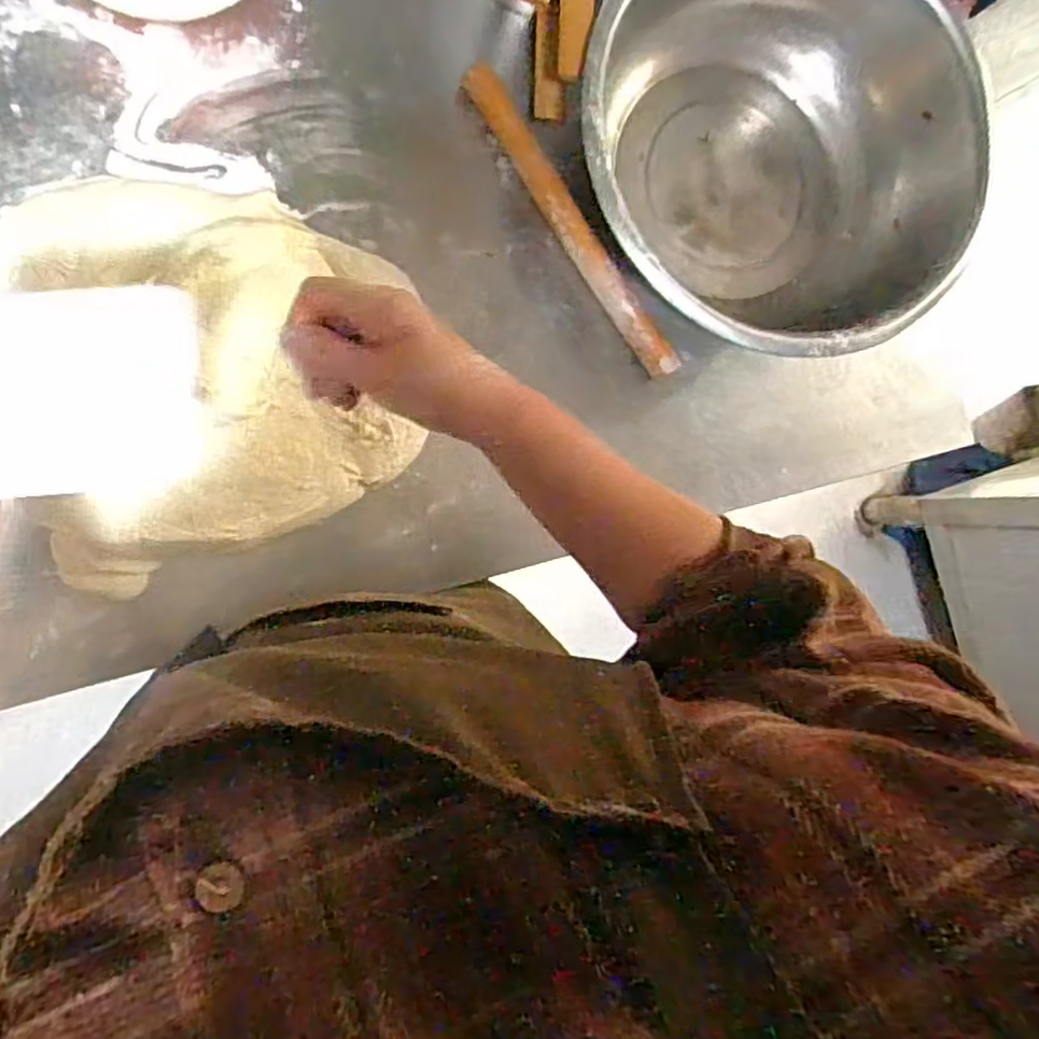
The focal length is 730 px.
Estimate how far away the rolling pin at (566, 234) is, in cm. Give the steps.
Edge pixels: (471, 69), (666, 375)
Actual size ≈ 30.7 cm
Apparent size = sqrt((666 - 471)^2 + (375 - 69)^2) = 363 px
Distance from the camera = focal length * actual size / apparent size = 730 * 30.7 / 363 = 61.7 cm
